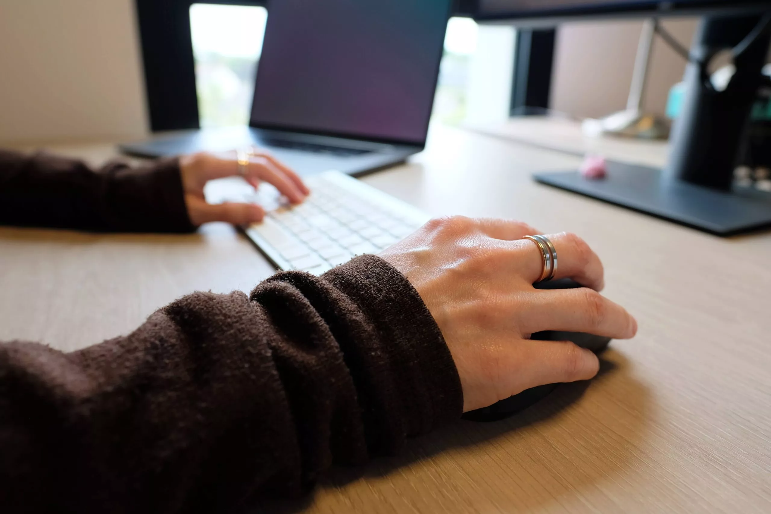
If I'm looking through this camera, how far away is the ribbed knit cuff @ (x=402, y=349)?
A) 16 cm B) 28 cm
B)
how far between the stacked silver ring @ (x=546, y=255) and the black computer mouse @ (x=540, y=390)
A) 7 cm B) 5 cm C) 11 cm
A)
Tell me the distance from the camera to the stacked silver ring @ (x=546, y=255).
A) 125 cm B) 33 cm C) 52 cm D) 80 cm
B)
Which lies at a shorter distance from the camera: pixel (x=557, y=261) or pixel (x=318, y=383)?
A) pixel (x=557, y=261) B) pixel (x=318, y=383)
B)
Quick check: how far is the ribbed knit cuff @ (x=402, y=349) from pixel (x=308, y=416)?
A) 5 cm B) 10 cm
A)
Distance of the black computer mouse from the lens?
A) 12 cm B) 30 cm C) 47 cm D) 19 cm
B)
Say how far pixel (x=557, y=261) is from pixel (x=229, y=391).
A) 10 cm B) 32 cm C) 6 cm D) 18 cm
D)
